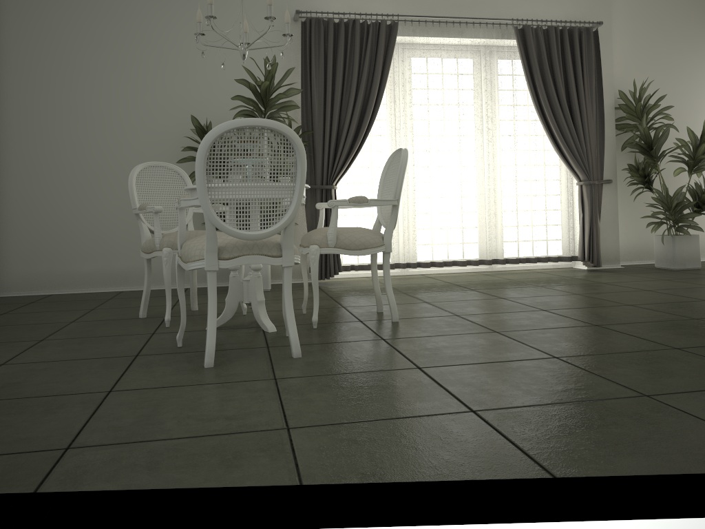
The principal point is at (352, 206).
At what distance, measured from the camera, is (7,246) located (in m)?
5.57

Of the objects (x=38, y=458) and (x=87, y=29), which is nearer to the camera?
(x=38, y=458)

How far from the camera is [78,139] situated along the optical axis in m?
5.71

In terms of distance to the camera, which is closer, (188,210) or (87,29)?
(188,210)

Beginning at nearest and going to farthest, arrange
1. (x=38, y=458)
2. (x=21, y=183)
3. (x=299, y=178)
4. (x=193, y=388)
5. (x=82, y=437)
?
(x=38, y=458)
(x=82, y=437)
(x=193, y=388)
(x=299, y=178)
(x=21, y=183)

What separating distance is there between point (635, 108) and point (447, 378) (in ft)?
17.7

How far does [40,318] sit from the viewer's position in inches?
163

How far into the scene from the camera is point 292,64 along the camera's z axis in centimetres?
610

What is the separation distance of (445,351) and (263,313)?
1164 millimetres

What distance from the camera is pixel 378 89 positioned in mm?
6098

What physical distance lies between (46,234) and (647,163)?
6.12 metres

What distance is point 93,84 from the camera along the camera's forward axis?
574 cm

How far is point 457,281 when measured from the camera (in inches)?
227

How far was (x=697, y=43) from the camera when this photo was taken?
24.0 ft

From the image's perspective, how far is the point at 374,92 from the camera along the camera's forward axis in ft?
19.5

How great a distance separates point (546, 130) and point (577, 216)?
1022mm

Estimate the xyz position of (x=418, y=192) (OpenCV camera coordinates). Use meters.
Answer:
(0.68, -0.15, 6.30)

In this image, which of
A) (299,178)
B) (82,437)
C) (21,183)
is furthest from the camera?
(21,183)

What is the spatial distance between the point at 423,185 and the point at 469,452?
15.6 ft

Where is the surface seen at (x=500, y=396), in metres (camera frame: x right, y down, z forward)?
(0.50, 0.65, 2.08)

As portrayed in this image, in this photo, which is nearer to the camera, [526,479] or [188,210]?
[526,479]

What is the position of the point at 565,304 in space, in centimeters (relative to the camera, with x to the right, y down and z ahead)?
(144, 66, 411)

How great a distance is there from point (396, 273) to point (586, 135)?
2477 millimetres
